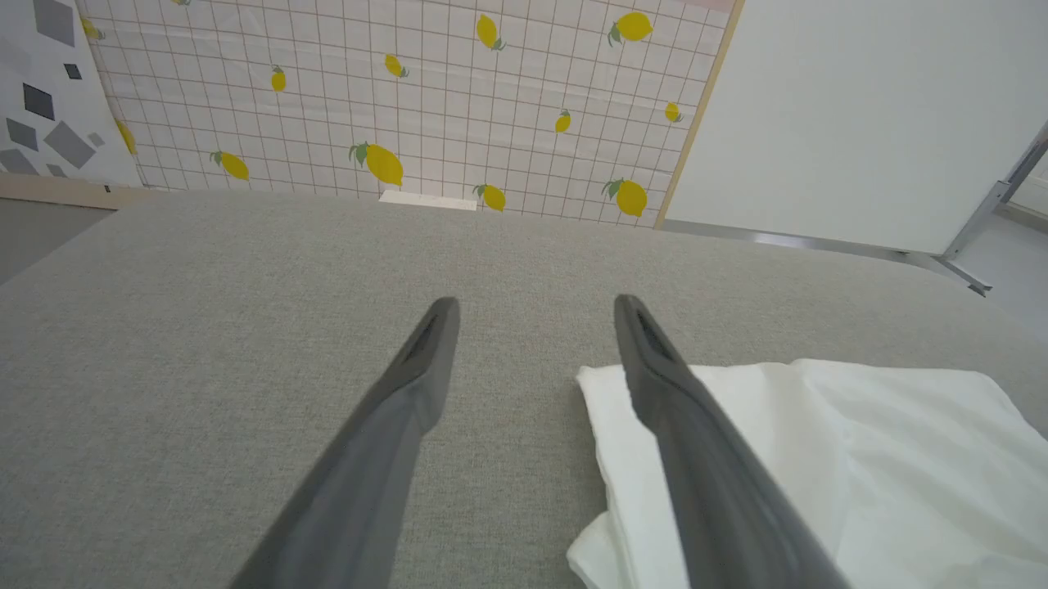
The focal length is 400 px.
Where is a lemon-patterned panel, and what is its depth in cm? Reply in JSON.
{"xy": [409, 99], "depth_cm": 84.5}
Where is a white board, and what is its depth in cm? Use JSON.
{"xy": [868, 114], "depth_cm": 106.3}
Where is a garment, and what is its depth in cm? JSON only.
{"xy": [860, 457], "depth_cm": 24.2}
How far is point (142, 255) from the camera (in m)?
0.32
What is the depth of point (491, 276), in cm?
34.8
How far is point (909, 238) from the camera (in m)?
1.31
